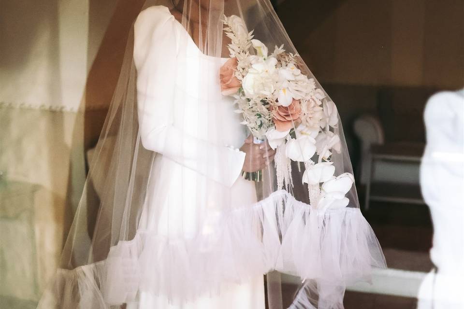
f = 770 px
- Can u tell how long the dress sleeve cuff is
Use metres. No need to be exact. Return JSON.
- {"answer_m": 0.1}
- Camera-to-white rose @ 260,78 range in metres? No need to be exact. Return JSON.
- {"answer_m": 1.9}
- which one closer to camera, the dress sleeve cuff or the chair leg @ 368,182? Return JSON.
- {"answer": "dress sleeve cuff"}
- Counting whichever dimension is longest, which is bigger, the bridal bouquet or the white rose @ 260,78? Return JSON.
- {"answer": "bridal bouquet"}
